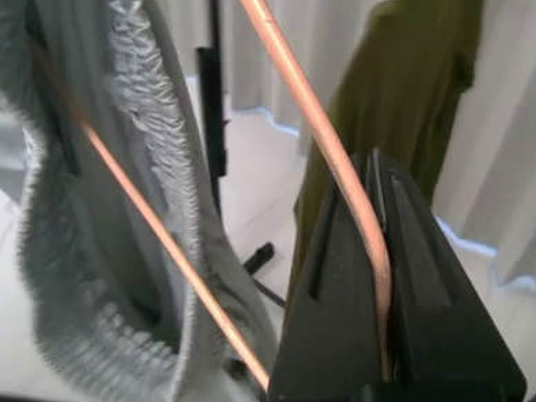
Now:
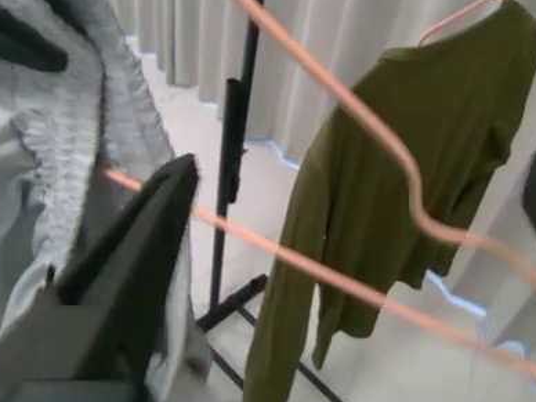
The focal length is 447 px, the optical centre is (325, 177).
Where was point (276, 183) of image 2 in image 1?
[273, 151]
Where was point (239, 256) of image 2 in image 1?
[243, 227]
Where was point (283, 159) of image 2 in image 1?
[276, 125]
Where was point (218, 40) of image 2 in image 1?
[191, 10]
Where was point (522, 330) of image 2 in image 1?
[534, 263]
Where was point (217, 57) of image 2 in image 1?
[193, 28]
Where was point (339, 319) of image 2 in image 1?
hidden
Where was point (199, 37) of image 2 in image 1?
[171, 10]
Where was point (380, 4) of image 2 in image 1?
out of view
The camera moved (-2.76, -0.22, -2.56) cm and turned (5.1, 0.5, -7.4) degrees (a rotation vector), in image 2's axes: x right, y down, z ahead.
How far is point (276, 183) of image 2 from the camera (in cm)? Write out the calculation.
Same point in image 1: (273, 151)
Lens distortion: small
Corrected for the turn = (273, 151) rotated by (-5.1, -0.5, 7.4) degrees = (270, 184)
Parallax in x = 270 - 276 = -6 px, too small to triangulate
Depth ≈ 180.5 cm
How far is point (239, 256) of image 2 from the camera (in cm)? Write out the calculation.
Same point in image 1: (243, 227)
Lens distortion: small
Corrected for the turn = (243, 227) rotated by (-5.1, -0.5, 7.4) degrees = (229, 256)
Parallax in x = 229 - 239 = -10 px
Pixels from centre = 229 - 325 = -96 px
Depth = (focal length · move right - pixels from centre · move ahead) / parallax = (447 · (-2.76) - (-96) · (-2.56)) / (-10) = (-1233.72 - 245.76) / (-10) = -1479.48 / (-10) = 147.9 cm
